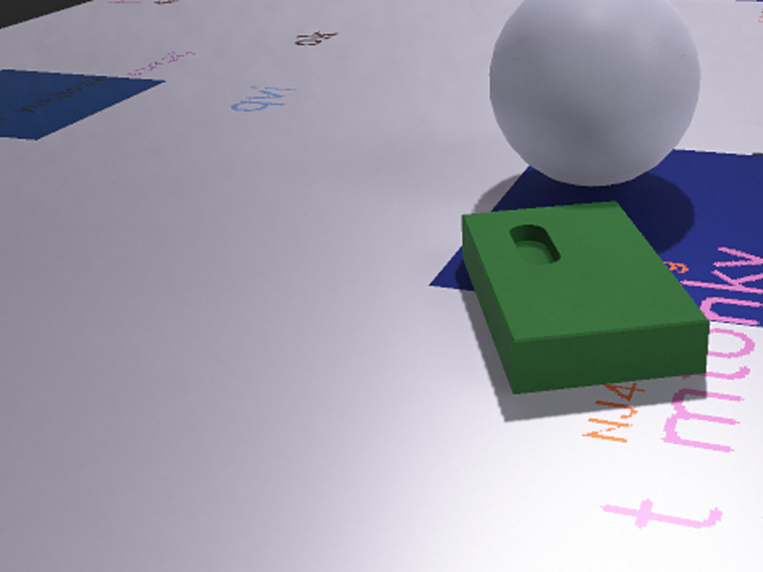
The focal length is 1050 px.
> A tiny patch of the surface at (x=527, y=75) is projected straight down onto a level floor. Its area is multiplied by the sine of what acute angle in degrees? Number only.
14
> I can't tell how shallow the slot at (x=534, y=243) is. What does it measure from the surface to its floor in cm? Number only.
0.5
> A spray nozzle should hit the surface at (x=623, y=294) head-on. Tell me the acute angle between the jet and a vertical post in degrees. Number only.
0
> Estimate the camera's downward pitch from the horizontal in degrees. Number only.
26
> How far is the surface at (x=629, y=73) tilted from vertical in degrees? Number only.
16
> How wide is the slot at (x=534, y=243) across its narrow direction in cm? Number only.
1.0
